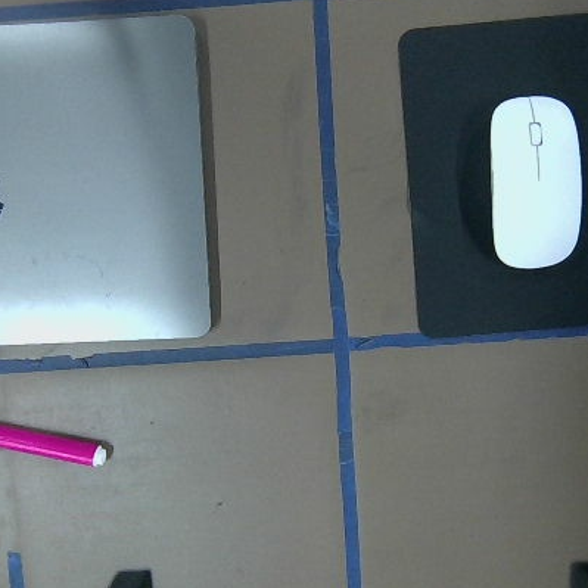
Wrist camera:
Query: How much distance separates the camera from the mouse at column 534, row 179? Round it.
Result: ~0.45 m.
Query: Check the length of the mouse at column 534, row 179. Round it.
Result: ~0.11 m.
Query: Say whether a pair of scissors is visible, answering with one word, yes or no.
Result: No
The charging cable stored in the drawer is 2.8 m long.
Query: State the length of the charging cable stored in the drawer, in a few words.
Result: 2.8 m
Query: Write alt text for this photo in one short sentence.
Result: Desk items and a pink marker lie on a tan surface divided by blue tape.
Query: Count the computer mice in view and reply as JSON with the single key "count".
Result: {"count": 1}
